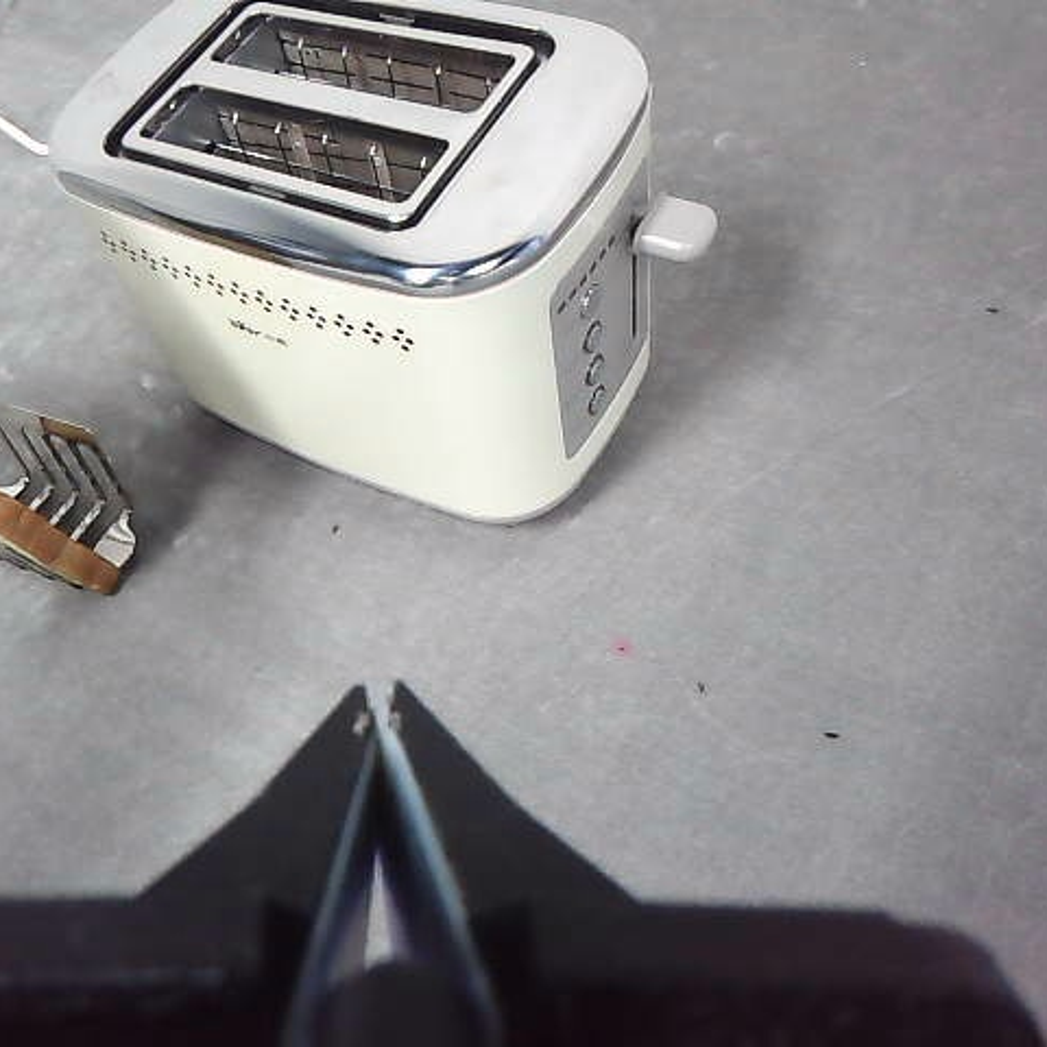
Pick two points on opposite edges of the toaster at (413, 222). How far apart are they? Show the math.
True size ≈ 28.2 cm
Opposite edges: (98, 67), (650, 340)
Size in pixels = √((650 - 98)² + (340 - 67)²) = 616 px
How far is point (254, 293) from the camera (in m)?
0.40
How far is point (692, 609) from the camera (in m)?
0.44
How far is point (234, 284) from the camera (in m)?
0.40
